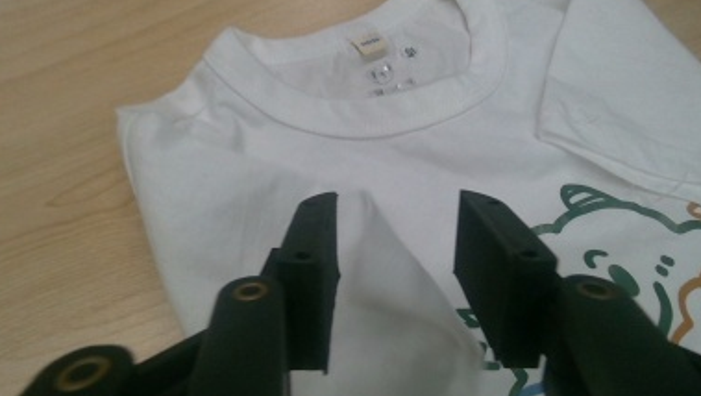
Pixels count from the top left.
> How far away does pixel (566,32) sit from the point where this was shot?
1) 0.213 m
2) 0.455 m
1) 0.213 m
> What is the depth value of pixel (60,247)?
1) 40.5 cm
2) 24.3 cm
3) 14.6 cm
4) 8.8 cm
3) 14.6 cm
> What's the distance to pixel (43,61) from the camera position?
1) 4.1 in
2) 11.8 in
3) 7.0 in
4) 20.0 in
3) 7.0 in
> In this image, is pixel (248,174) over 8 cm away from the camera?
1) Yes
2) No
1) Yes
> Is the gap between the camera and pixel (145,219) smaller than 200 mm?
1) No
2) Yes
2) Yes
